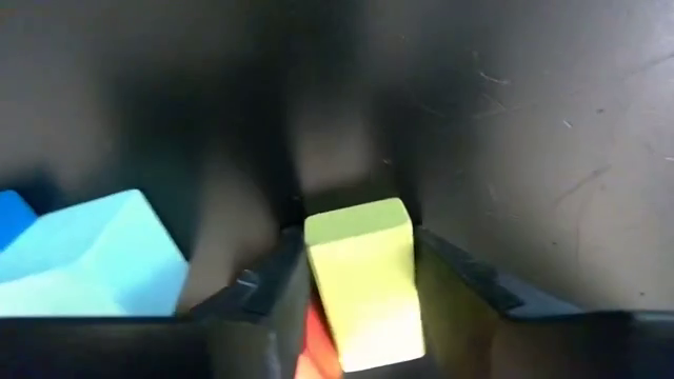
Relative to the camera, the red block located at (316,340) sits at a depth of 4.1 inches.
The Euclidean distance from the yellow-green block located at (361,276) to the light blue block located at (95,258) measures 2.5 inches.
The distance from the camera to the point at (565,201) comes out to 4.4 inches.
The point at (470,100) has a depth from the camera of 3.5 inches.
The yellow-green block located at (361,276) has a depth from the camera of 3.8 inches.
